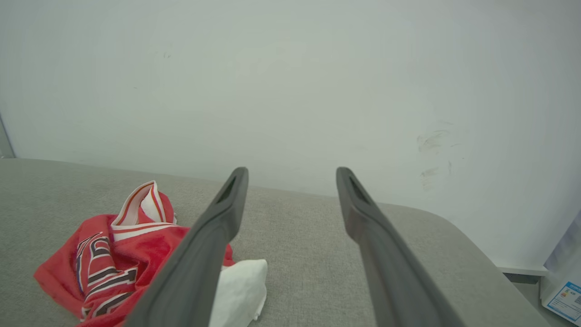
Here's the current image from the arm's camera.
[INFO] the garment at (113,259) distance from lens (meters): 0.199
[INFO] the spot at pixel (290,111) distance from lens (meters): 0.604
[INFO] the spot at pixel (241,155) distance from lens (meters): 0.661
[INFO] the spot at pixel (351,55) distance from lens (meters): 0.544
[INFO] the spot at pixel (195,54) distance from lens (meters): 0.574
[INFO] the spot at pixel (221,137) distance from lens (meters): 0.646
